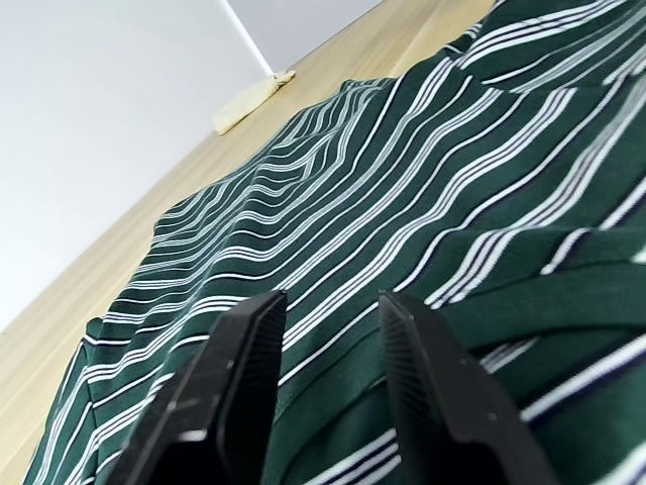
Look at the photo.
Seen from the camera, pixel 315,375 lies at a depth of 12.5 cm.
Between pixel 315,375 and pixel 250,29, the distance is 96.5 cm.
The photo places pixel 202,351 at a depth of 6.5 cm.
The distance from the camera to pixel 250,29 is 80.4 cm.
